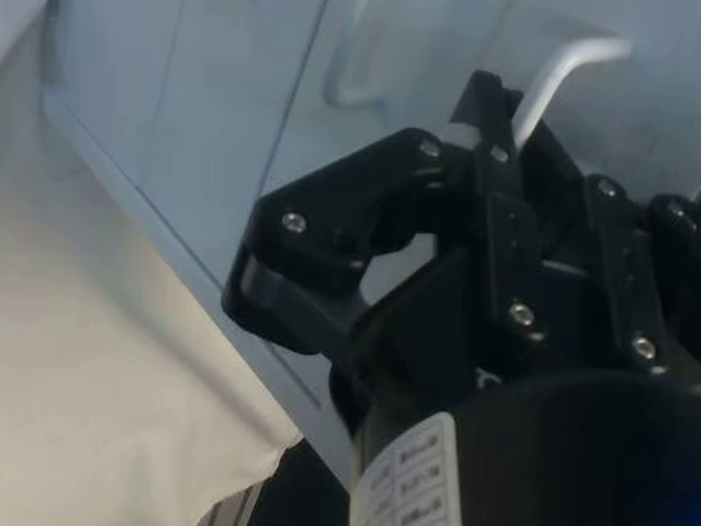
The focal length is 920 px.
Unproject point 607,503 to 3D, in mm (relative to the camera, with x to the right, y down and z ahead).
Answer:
(33, 31, 118)

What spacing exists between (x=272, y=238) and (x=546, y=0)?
0.13m

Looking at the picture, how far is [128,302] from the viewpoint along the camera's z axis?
25.58 inches

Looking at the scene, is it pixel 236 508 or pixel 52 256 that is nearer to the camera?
pixel 52 256

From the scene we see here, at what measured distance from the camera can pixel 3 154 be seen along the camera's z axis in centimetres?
50.2

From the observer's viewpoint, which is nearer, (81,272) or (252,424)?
(81,272)

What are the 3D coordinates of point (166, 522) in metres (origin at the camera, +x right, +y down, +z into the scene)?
(-0.174, 0.245, 0.888)

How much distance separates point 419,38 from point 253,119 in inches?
3.84

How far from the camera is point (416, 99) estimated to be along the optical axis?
0.30m

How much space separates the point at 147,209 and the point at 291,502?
2.291 feet

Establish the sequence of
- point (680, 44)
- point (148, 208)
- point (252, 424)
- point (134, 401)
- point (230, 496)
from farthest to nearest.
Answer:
point (230, 496), point (252, 424), point (134, 401), point (148, 208), point (680, 44)

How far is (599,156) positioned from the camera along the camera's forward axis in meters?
0.25

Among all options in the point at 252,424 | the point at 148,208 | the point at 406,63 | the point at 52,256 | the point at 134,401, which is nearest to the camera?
the point at 406,63

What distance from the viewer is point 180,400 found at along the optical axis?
784 millimetres

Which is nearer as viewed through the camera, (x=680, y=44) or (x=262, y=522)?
(x=680, y=44)

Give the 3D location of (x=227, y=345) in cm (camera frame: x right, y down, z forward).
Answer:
(-9.9, 6.6, 75.0)

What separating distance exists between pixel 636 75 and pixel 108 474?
0.66m

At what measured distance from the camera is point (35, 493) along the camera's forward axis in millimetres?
745

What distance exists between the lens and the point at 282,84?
0.35 m

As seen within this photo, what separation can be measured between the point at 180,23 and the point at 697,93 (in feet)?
0.77

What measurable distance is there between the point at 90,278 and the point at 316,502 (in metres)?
0.56

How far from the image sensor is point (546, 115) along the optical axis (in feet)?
0.85

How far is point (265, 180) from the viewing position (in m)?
0.37
